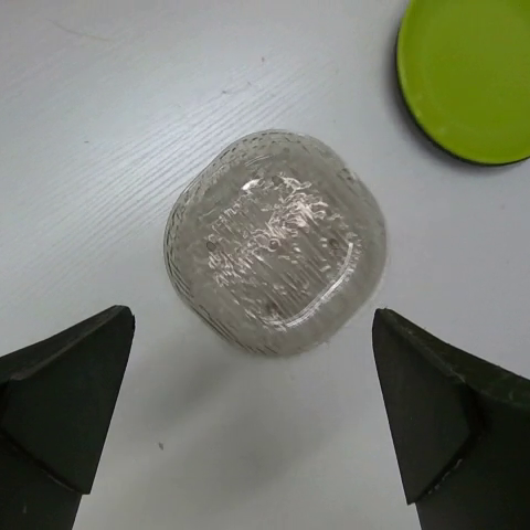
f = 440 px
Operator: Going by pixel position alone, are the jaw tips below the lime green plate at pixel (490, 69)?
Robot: Yes.
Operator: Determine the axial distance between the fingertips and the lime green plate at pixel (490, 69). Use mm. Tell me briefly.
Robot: 243 mm along the approach axis.
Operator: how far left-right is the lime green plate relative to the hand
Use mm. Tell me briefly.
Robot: It comes to 174 mm right.
